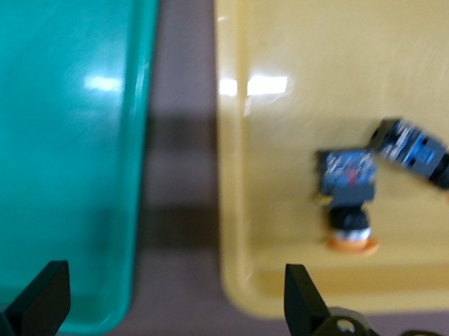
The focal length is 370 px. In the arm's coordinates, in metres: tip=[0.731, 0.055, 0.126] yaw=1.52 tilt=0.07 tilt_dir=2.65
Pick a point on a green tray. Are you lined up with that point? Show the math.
Green tray: pixel (12, 100)
Where the gripper would land: (184, 206)
Error right in the image: about -0.129 m
Error up in the image: about 0.085 m
Image right, in the arm's axes = (cos(yaw), sin(yaw)) = (cos(1.52), sin(1.52)) = (0.051, 0.999)
Image up, in the arm's axes = (-sin(yaw), cos(yaw)) = (-0.999, 0.051)
Move = error right * image right + error up * image up = -0.129 * (0.051, 0.999) + 0.085 * (-0.999, 0.051) = (-0.091, -0.125) m
Target = tip + move = (0.731, 0.055) + (-0.091, -0.125) = (0.640, -0.070) m
Length of the move = sqrt((-0.091)^2 + (-0.125)^2) = 0.155 m
Lined up (within 0.02 m)? 0.155 >= 0.02, so no
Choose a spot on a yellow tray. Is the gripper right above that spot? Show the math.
Yellow tray: pixel (354, 24)
Where the gripper would land: (184, 206)
Error right in the image: about 0.132 m
Error up in the image: about 0.139 m
Image right, in the arm's axes = (cos(yaw), sin(yaw)) = (cos(1.52), sin(1.52)) = (0.051, 0.999)
Image up, in the arm's axes = (-sin(yaw), cos(yaw)) = (-0.999, 0.051)
Move = error right * image right + error up * image up = 0.132 * (0.051, 0.999) + 0.139 * (-0.999, 0.051) = (-0.132, 0.139) m
Target = tip + move = (0.731, 0.055) + (-0.132, 0.139) = (0.599, 0.194) m
Length of the move = sqrt((-0.132)^2 + 0.139^2) = 0.192 m
Lined up (within 0.02 m)? 0.192 >= 0.02, so no
